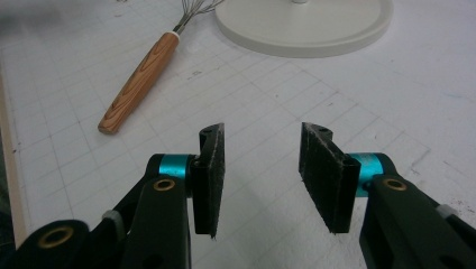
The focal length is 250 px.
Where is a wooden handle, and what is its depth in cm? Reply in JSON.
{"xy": [144, 76], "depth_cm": 21.2}
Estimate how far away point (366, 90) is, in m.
0.206
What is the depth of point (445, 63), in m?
0.221
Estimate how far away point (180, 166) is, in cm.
7.8
